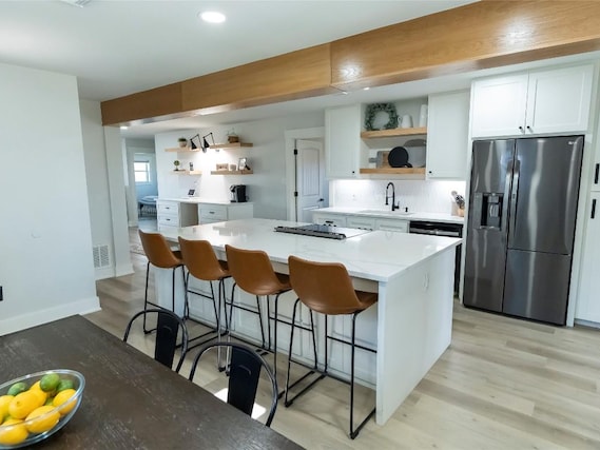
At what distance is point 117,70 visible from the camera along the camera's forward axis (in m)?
3.23

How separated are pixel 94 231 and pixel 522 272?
5.04m

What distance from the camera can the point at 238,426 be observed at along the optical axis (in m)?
1.05

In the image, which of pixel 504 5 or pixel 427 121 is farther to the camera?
pixel 427 121

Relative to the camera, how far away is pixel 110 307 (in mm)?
3910

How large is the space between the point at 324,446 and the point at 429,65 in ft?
7.44

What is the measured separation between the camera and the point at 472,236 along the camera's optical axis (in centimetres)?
370

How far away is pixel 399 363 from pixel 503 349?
1.31 meters

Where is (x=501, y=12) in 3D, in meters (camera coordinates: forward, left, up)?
(1.95, -1.10, 1.16)

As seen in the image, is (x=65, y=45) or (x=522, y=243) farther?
(x=522, y=243)

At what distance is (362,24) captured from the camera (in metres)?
2.32

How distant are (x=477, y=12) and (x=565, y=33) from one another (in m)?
0.47

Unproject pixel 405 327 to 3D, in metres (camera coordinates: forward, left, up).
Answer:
(2.19, -0.64, -0.62)

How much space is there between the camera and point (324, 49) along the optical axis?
2643 mm

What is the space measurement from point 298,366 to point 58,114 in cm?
318

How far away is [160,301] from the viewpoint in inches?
141

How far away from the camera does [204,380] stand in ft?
8.22

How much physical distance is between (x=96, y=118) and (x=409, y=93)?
3.95 metres

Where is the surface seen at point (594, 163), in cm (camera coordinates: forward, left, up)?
(315, -259, 54)

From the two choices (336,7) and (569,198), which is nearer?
(336,7)

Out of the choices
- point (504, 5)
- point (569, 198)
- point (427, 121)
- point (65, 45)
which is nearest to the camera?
point (504, 5)

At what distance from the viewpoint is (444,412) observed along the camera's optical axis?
2.15 meters

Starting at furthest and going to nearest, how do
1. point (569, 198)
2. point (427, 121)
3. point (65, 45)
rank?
point (427, 121) > point (569, 198) > point (65, 45)
